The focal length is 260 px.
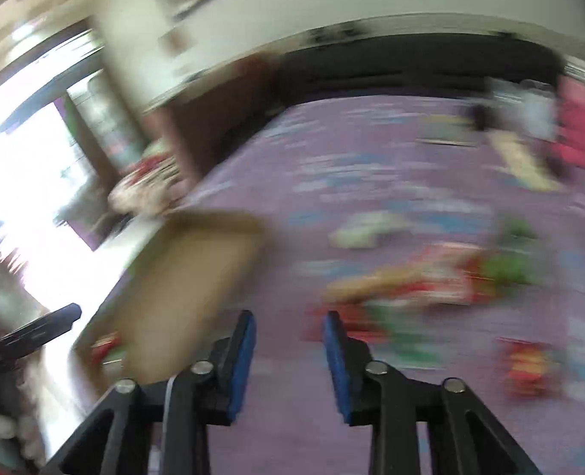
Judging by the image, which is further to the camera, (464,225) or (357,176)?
(357,176)

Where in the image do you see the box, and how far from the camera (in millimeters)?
(173, 302), 303 millimeters

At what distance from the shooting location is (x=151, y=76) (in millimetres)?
2149

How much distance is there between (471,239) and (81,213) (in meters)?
3.241

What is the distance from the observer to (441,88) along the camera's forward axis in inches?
39.08

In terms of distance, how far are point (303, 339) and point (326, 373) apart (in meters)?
0.040

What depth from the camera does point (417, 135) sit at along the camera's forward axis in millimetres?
398

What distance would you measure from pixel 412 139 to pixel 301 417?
428mm

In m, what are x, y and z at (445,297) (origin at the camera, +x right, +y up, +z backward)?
(0.130, -0.049, -0.192)

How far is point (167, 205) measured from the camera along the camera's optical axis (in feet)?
5.493

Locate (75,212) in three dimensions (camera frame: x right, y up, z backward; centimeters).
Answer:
(-238.9, 31.4, -217.0)

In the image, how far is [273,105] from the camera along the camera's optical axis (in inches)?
60.73

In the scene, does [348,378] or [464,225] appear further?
[464,225]

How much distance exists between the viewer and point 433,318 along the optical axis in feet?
0.640

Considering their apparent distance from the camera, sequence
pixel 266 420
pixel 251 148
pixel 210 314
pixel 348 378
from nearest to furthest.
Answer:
pixel 348 378, pixel 266 420, pixel 210 314, pixel 251 148

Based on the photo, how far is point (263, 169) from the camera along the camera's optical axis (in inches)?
18.43

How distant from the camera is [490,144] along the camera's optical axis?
0.323 m

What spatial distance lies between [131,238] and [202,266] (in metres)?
2.325
